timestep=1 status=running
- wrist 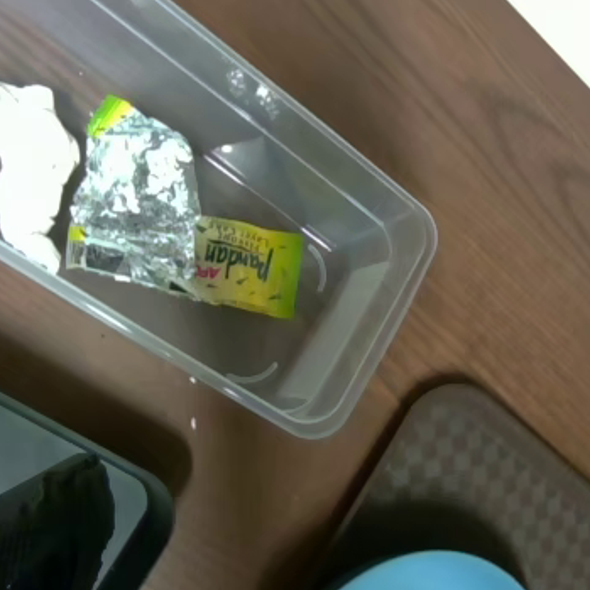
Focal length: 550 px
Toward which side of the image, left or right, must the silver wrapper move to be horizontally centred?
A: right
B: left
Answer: A
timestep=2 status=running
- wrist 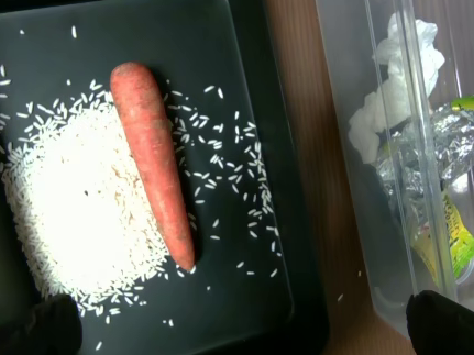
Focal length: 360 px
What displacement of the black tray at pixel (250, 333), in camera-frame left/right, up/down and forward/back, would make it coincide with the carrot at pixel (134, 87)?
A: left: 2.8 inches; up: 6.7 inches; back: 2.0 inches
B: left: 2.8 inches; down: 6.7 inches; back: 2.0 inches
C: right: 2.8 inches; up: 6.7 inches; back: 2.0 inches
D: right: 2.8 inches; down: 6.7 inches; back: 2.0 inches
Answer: A
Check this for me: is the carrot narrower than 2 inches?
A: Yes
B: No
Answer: A
